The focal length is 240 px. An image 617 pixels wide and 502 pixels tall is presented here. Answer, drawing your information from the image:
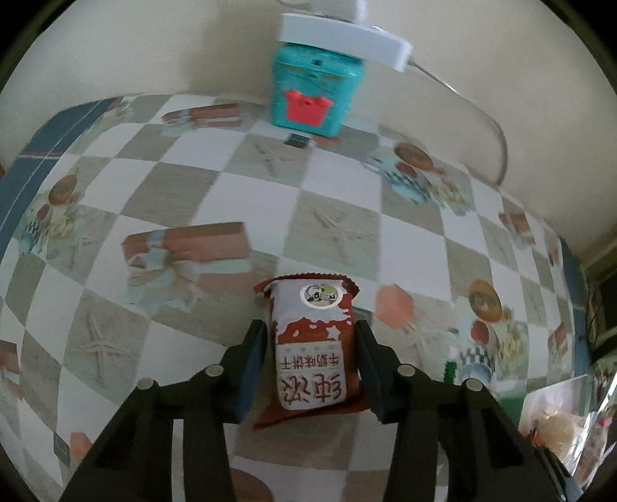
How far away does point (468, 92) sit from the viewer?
173 mm

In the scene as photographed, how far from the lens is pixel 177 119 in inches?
7.73

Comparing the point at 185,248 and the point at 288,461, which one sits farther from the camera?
the point at 185,248

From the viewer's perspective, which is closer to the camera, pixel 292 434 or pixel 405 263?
pixel 292 434

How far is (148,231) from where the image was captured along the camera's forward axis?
139 millimetres

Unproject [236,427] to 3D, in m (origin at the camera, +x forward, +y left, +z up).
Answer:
(0.102, 0.038, -0.087)

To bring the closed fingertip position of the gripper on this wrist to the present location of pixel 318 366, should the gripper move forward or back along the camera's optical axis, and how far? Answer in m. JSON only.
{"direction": "back", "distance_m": 0.037}

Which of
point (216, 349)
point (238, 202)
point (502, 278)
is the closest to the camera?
point (216, 349)

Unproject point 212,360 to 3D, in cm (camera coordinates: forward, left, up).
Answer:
(11.5, 5.2, -5.2)

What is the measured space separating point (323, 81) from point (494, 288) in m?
0.245

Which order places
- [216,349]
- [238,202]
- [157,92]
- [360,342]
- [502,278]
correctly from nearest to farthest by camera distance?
[360,342] → [216,349] → [238,202] → [502,278] → [157,92]

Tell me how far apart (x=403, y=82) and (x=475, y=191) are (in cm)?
16.0

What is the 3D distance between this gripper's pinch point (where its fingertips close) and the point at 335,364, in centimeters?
3.9

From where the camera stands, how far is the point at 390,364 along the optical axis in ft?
0.256

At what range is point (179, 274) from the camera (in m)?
0.132

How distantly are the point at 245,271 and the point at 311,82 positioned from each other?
165 mm

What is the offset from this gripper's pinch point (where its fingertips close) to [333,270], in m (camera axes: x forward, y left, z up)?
(0.022, -0.017, 0.032)

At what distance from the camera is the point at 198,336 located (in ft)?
0.391

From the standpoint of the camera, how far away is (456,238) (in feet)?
0.627

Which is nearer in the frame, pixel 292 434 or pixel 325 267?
pixel 292 434

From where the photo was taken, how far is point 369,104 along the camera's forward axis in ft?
0.757

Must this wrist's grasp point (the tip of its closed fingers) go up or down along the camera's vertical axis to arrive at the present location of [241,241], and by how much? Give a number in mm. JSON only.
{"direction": "up", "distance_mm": 50}

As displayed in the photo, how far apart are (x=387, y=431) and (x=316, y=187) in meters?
0.182

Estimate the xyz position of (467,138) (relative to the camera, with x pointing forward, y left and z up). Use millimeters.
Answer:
(229, -214, 169)

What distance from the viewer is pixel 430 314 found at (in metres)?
0.152

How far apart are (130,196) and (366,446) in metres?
0.245

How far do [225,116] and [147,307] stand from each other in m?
0.207
